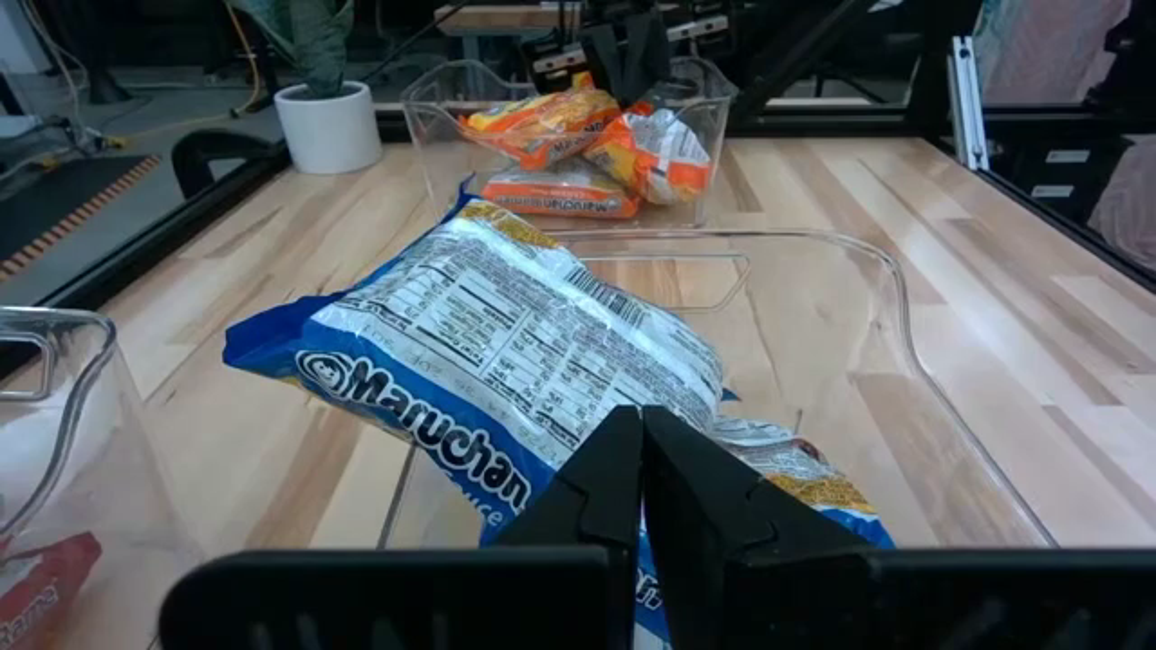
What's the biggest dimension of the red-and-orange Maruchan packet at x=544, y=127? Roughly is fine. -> Approx. 5 inches
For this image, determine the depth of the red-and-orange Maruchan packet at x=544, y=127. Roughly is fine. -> Approx. 19 inches
